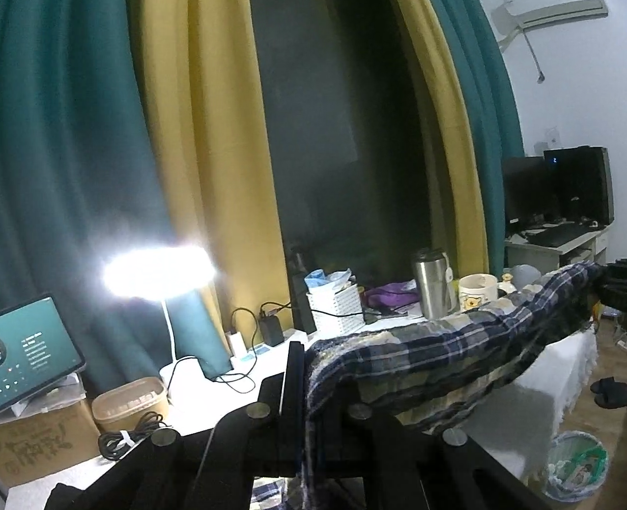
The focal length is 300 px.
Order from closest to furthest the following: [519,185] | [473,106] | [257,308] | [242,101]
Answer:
1. [242,101]
2. [257,308]
3. [473,106]
4. [519,185]

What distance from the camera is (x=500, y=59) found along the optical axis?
3.922ft

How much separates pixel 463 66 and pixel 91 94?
3.746 ft

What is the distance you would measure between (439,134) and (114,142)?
0.942 m

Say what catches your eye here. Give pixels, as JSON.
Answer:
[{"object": "plaid pants", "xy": [433, 352]}]

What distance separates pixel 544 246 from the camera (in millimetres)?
1032

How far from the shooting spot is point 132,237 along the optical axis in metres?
0.469

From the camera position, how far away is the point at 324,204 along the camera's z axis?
0.861 meters

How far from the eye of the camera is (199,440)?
66mm

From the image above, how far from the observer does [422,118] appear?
3.067 feet

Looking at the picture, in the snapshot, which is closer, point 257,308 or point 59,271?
point 59,271

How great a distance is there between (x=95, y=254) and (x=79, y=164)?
0.179m

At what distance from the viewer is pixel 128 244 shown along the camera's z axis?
47.0 centimetres

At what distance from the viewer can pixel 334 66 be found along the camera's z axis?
0.858 m

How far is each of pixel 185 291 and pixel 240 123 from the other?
14.29 inches

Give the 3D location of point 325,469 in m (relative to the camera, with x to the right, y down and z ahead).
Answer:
(0.003, 0.054, 0.063)

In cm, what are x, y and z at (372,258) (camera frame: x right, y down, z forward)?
(19.0, 1.0, 96.0)

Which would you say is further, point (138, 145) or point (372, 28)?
point (372, 28)
